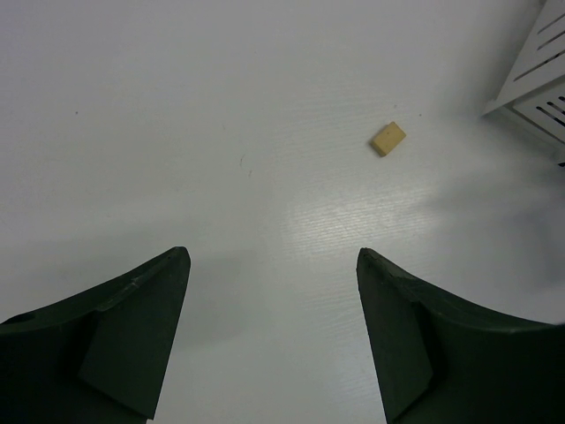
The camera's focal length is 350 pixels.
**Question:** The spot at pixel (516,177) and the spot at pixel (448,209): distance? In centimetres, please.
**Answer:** ~9.2 cm.

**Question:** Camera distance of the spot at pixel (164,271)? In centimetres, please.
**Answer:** ~12.1 cm.

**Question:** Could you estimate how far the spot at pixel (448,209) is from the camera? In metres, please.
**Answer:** ~0.380 m.

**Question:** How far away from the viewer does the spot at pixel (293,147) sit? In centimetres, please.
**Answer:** ~36.7 cm.

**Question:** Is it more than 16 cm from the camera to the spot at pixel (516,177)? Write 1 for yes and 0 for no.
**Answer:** 1

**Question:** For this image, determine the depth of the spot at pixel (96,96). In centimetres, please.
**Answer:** ~34.9 cm.

